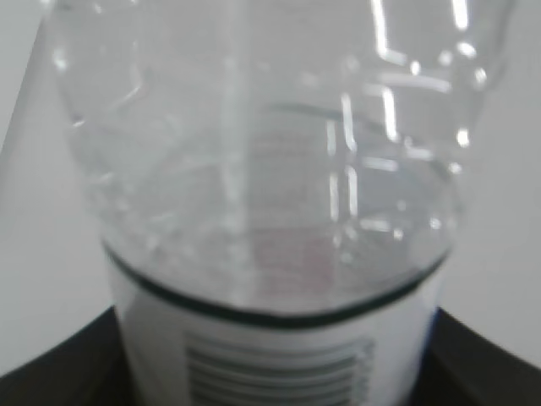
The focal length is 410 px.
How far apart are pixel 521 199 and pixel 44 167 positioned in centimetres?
41.9

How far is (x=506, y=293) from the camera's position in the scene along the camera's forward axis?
0.299 m

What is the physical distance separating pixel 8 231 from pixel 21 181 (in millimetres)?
48

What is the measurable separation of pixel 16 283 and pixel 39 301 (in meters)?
0.027

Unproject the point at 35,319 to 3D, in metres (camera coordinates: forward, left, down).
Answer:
(0.369, 0.209, 0.116)

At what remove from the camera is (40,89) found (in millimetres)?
424

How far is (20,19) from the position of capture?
1.454 feet

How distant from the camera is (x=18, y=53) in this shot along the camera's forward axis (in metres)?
0.434

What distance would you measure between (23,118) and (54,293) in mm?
175

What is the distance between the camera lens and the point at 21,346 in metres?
0.361

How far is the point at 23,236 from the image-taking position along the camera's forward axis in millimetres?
386

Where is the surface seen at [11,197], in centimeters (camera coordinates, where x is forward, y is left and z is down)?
(39.5, 24.6, 0.9)

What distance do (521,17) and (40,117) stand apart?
475 mm

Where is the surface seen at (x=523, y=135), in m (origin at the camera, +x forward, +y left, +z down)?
(0.349, -0.209, -0.043)

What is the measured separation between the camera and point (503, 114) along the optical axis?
361 millimetres

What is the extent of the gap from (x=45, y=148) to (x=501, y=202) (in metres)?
0.409

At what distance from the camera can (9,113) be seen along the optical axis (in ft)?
1.366

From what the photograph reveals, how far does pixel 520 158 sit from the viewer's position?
0.341 metres
